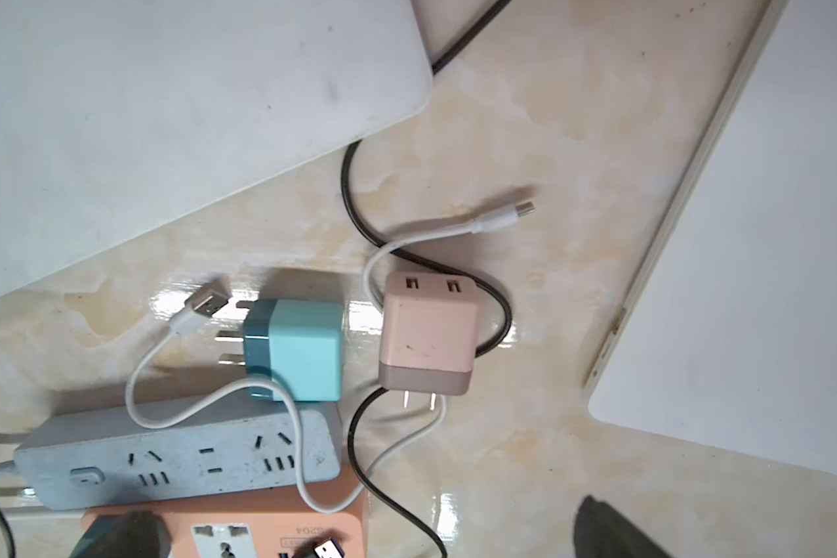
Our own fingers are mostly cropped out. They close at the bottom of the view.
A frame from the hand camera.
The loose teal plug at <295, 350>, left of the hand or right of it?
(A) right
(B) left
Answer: B
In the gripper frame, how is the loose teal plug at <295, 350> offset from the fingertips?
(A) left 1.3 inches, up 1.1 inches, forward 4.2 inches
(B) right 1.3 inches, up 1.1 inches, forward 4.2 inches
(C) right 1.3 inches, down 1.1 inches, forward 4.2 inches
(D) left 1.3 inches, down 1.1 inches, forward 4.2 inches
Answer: D
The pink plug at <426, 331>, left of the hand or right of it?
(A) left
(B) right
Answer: B
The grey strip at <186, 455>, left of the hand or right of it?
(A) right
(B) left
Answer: B
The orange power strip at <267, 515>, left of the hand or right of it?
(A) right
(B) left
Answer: B
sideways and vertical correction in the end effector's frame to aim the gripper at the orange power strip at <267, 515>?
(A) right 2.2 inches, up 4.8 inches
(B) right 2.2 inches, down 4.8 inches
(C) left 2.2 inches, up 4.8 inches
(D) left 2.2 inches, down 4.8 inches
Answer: D
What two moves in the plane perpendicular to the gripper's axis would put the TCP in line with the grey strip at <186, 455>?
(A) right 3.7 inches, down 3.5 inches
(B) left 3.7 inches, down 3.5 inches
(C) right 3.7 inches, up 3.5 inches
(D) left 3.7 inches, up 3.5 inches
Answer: B
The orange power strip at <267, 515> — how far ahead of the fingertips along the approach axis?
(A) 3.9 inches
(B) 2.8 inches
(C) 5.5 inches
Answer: A
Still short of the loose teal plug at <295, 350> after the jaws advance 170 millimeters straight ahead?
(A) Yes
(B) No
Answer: B
